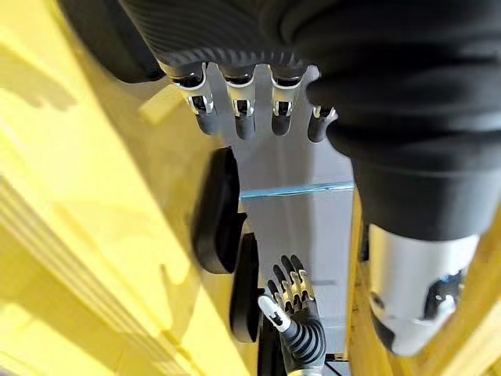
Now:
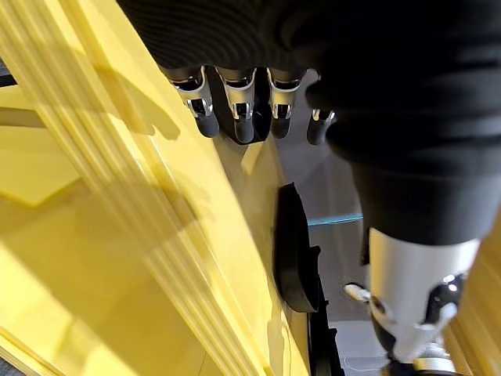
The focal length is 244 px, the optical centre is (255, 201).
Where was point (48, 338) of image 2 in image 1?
out of view
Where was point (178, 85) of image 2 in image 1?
on the gripper
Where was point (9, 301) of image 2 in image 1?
out of view
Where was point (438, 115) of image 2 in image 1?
on the gripper
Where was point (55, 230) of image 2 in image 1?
out of view
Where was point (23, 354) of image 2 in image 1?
out of view
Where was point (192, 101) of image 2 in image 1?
on the gripper
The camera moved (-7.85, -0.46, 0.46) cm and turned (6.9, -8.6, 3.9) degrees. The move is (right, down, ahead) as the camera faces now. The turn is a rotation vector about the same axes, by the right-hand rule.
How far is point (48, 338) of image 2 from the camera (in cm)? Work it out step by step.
Match in image 1: out of view, so can't triangulate
Depth ~ 36.9 cm
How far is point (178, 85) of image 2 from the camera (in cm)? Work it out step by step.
Match in image 1: it moves with the camera, so can't triangulate
Depth ~ 12.1 cm
